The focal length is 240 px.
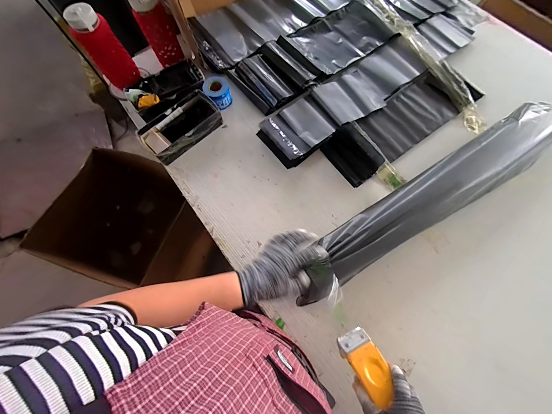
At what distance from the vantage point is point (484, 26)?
2.715 feet

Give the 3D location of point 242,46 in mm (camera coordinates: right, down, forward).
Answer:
(-114, -540, 798)

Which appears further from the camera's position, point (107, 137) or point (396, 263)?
point (107, 137)

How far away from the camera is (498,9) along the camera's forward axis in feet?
3.11

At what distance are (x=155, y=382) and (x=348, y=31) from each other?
1.02 metres

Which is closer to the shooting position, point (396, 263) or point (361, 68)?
point (396, 263)

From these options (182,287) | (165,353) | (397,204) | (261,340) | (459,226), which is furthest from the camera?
(459,226)

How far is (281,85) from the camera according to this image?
730 mm

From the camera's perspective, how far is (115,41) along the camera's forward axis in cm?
66.9

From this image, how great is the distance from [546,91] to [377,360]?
0.97 meters

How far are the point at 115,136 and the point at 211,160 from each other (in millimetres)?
1496

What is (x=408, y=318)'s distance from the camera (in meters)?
0.55

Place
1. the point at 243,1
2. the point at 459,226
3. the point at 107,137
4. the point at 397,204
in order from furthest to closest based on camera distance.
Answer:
the point at 107,137
the point at 243,1
the point at 459,226
the point at 397,204

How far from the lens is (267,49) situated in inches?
30.72

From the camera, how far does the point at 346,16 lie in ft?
2.70

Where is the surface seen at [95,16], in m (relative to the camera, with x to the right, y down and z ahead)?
(-0.463, -0.489, 0.607)

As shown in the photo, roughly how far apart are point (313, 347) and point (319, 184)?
0.40 m

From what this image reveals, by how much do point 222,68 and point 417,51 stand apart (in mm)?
640

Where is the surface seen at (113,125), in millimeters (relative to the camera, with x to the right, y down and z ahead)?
(-1190, -595, 1736)

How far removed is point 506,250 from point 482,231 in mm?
75

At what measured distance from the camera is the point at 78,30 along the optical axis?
58.7 cm

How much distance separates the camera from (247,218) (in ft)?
2.07

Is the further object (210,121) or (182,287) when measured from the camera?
(210,121)
